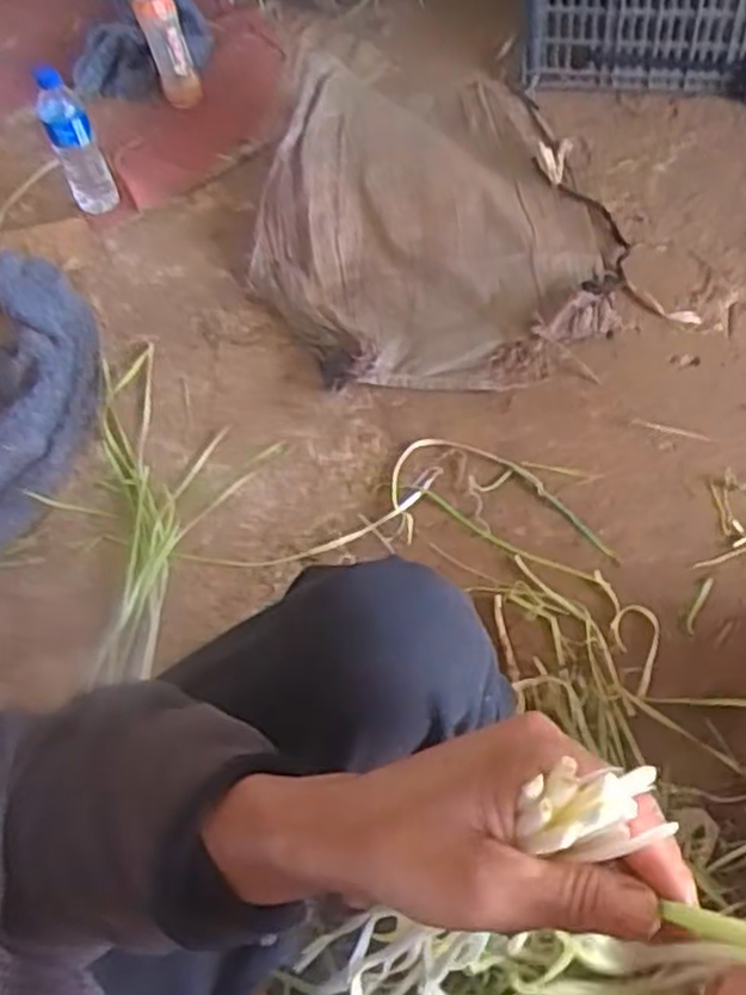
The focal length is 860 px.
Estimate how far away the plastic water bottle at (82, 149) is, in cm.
127.4
